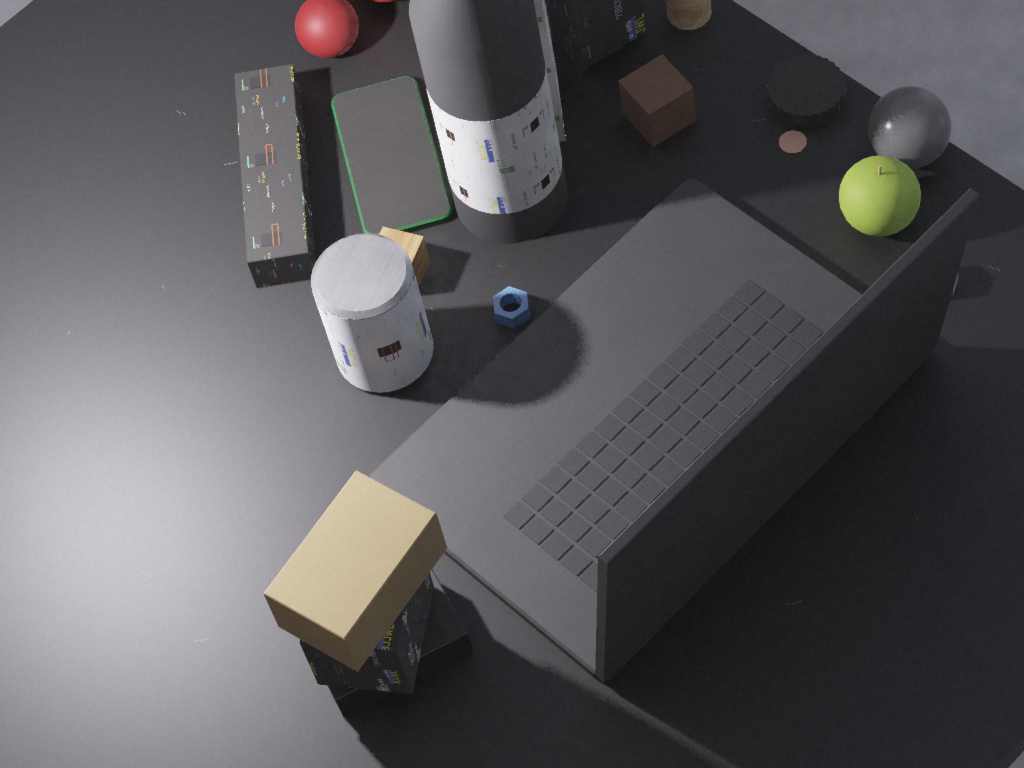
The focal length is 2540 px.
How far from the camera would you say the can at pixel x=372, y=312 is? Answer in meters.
1.80 metres

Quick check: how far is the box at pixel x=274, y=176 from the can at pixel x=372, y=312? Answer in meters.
0.22 metres

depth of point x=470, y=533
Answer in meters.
1.81 metres

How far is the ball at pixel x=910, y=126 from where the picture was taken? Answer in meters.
1.89 metres

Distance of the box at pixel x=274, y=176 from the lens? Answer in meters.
1.96 metres

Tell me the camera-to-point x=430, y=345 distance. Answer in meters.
1.89 metres

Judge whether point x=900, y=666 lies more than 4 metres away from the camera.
nope

